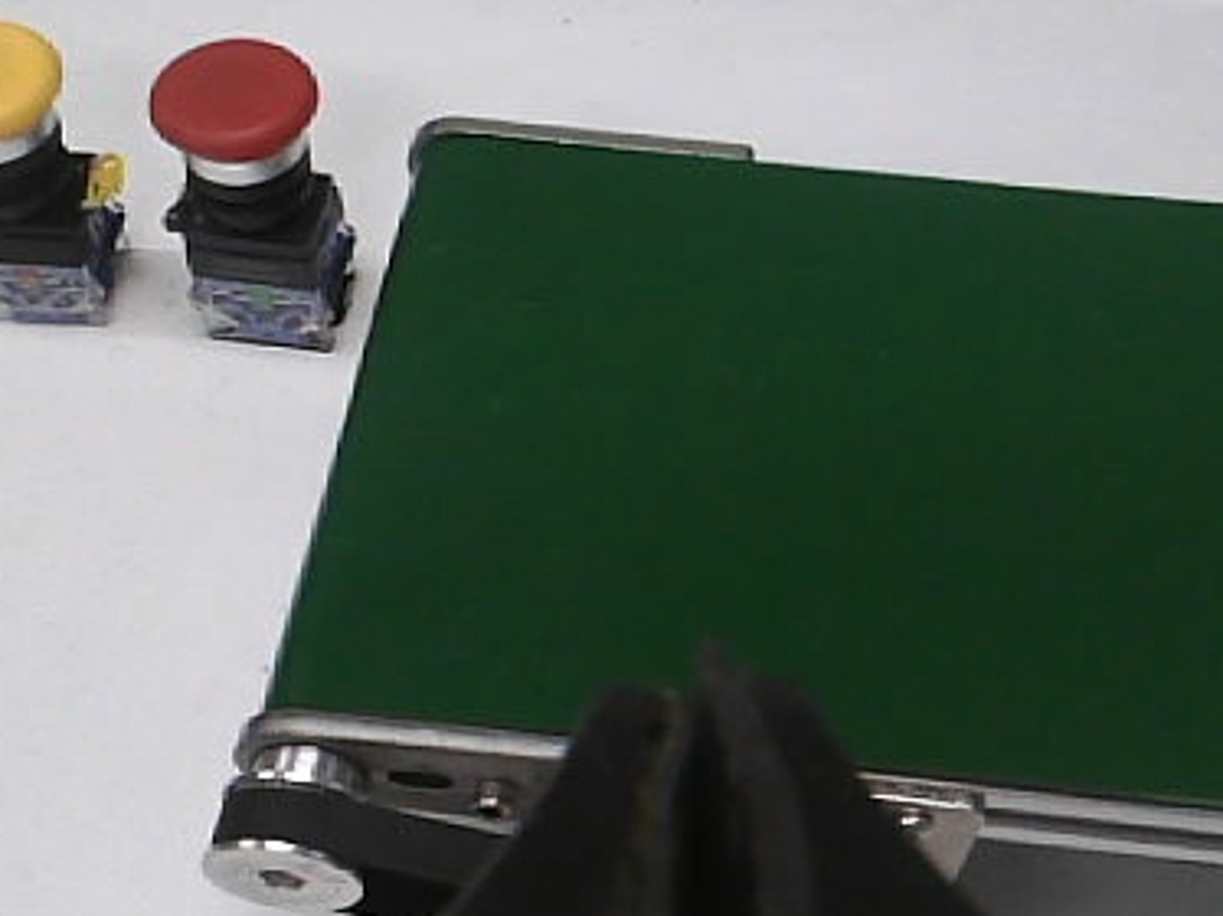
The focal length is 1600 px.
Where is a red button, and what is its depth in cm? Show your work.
Pixel: (237, 99)
Opposite edges: (152, 101), (315, 101)
Size in pixels = 315 − 152 = 163 px
Real size ≈ 3.7 cm
Distance from the camera = focal length × real size ÷ size in pixels = 1600 × 3.7 ÷ 163 = 36.3 cm
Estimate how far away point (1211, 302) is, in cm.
35.2
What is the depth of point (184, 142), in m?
0.363
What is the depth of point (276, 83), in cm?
37.3
